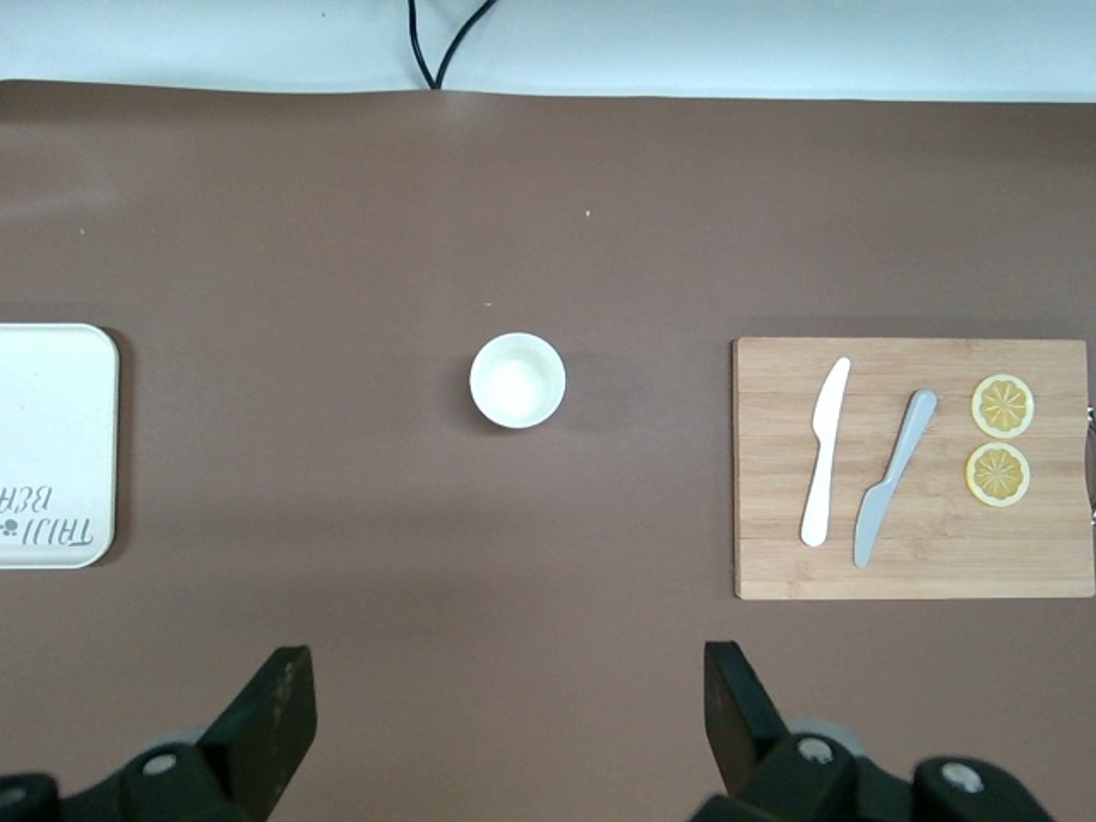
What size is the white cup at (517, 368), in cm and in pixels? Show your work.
True size ~ 7.6 cm
Edge pixels: (517, 333), (517, 427)
Size in pixels = 427 - 333 = 94 px
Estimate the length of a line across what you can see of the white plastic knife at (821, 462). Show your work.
True size ~ 16.8 cm
Edge pixels: (810, 545), (835, 362)
Size in pixels = sqrt((835 - 810)**2 + (545 - 362)**2) = 185 px
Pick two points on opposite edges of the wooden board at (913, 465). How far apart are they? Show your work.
True size ~ 23.5 cm
Edge pixels: (913, 339), (913, 596)
Size in pixels = 596 - 339 = 257 px
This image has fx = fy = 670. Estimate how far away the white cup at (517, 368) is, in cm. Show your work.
Distance from the camera = focal length * true size / size in pixels = 670 * 7.6 / 94 = 54.2 cm
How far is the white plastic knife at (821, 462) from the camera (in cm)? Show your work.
Distance from the camera = focal length * true size / size in pixels = 670 * 16.8 / 185 = 60.8 cm
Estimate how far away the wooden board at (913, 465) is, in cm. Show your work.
Distance from the camera = focal length * true size / size in pixels = 670 * 23.5 / 257 = 61.3 cm
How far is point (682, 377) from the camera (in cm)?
61.5
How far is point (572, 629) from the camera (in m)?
0.601
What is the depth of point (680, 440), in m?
0.612
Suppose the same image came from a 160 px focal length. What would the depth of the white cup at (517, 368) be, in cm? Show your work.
Distance from the camera = focal length * true size / size in pixels = 160 * 7.6 / 94 = 12.9 cm
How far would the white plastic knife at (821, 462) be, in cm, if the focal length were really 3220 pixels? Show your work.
Distance from the camera = focal length * true size / size in pixels = 3220 * 16.8 / 185 = 292.4 cm
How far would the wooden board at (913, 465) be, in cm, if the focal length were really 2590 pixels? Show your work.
Distance from the camera = focal length * true size / size in pixels = 2590 * 23.5 / 257 = 236.8 cm
